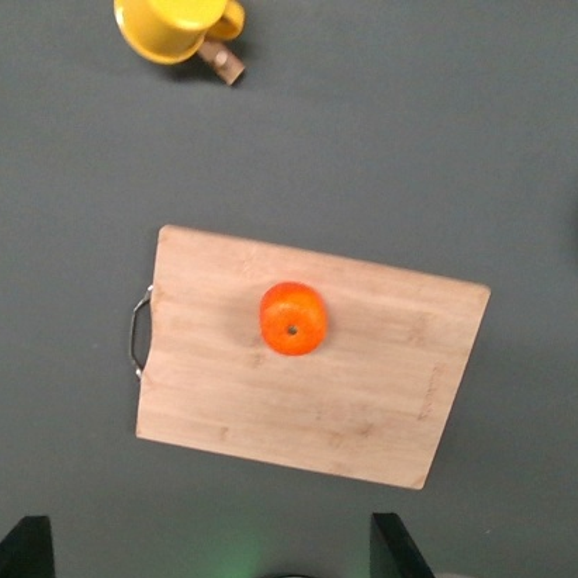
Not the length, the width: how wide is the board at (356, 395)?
32.7 centimeters
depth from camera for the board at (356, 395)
58.0 centimeters
